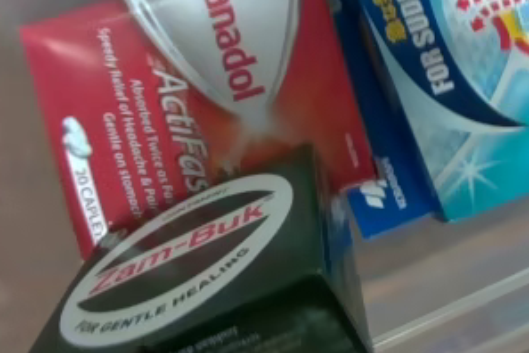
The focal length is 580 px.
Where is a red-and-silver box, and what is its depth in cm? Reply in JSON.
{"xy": [191, 72], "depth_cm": 15.7}
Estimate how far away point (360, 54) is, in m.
0.170
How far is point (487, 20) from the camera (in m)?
0.157
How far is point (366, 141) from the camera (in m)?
0.162
